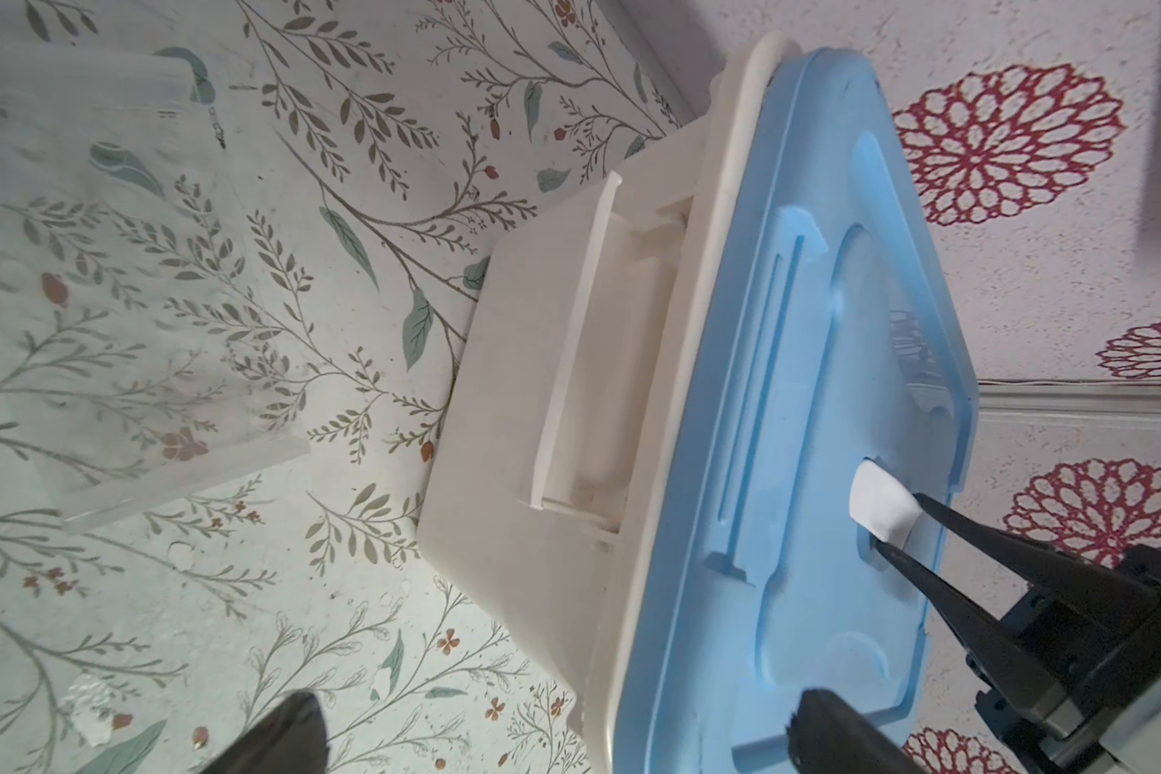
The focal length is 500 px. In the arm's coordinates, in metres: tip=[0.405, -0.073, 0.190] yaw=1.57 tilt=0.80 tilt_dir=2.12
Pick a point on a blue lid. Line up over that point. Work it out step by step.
Blue lid: pixel (834, 375)
Going straight down, the gripper lands at: (295, 526)
Gap right in the picture ≈ 0.143 m
Gap up in the picture ≈ 0.063 m
Picture right, in the arm's axes = (cos(yaw), sin(yaw)) = (cos(1.57), sin(1.57)) = (0.001, 1.000)
Picture up, in the arm's axes = (-sin(yaw), cos(yaw)) = (-1.000, 0.001)
Move = gap right * picture right + gap up * picture up = 0.143 * (0.001, 1.000) + 0.063 * (-1.000, 0.001) = (-0.063, 0.143) m
Target = tip + move = (0.405, -0.073) + (-0.063, 0.143) = (0.342, 0.070) m
Distance to move = sqrt((-0.063)^2 + 0.143^2) = 0.156 m
Lined up to begin with (within 0.02 m)? 0.156 >= 0.02, so no
